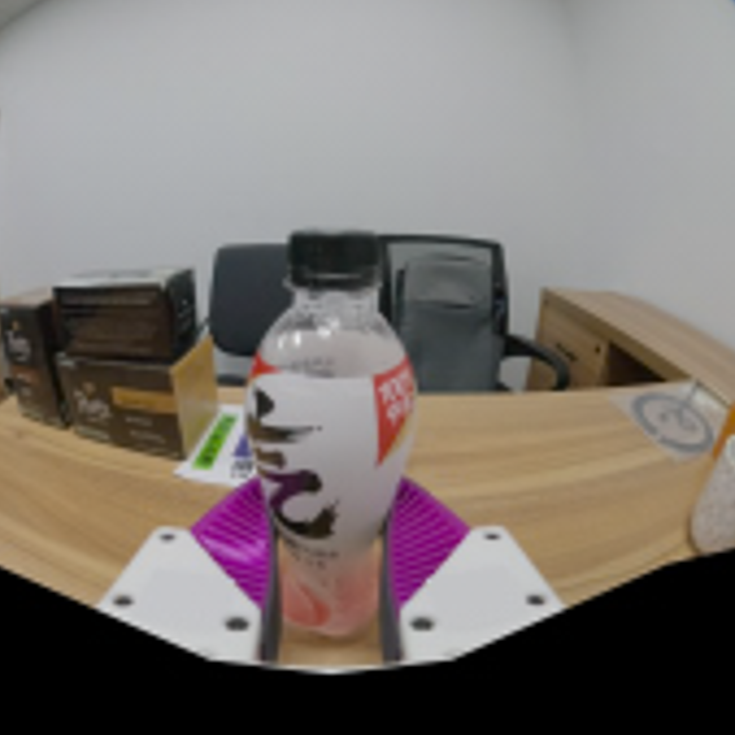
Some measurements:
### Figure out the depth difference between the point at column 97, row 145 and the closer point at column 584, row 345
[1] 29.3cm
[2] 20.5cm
[2] 20.5cm

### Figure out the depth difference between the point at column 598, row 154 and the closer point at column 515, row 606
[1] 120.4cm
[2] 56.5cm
[1] 120.4cm

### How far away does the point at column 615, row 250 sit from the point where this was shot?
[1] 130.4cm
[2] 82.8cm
[1] 130.4cm

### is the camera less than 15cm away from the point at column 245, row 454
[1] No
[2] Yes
[1] No

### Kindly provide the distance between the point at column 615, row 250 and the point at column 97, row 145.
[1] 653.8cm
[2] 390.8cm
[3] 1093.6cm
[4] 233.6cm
[4] 233.6cm

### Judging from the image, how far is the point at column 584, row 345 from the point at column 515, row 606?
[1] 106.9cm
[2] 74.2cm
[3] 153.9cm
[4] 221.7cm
[1] 106.9cm

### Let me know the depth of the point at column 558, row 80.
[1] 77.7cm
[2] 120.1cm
[2] 120.1cm

